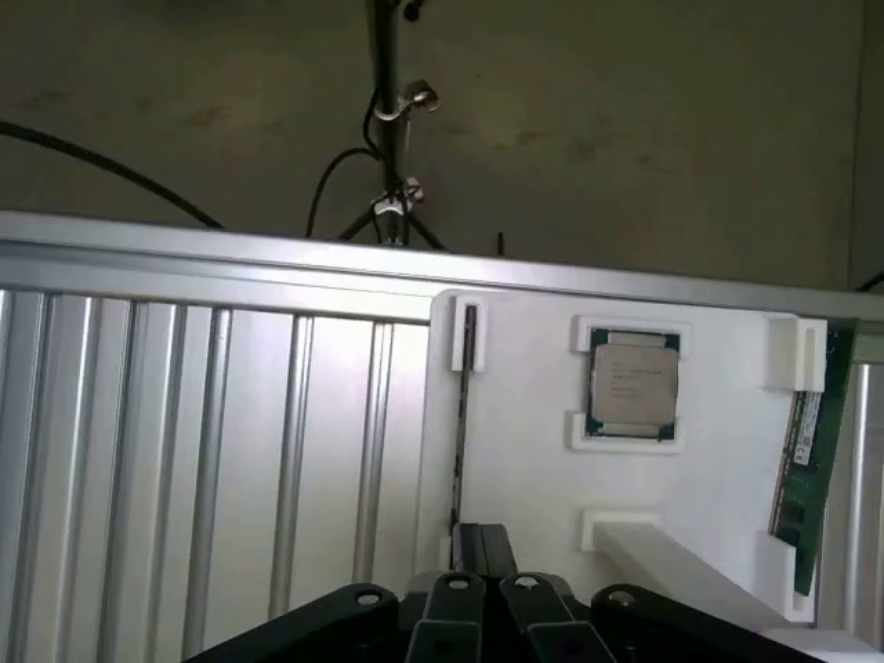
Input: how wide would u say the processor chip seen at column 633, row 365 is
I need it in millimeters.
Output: Maybe 43mm.
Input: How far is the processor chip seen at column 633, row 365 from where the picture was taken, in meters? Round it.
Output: Maybe 0.26m.
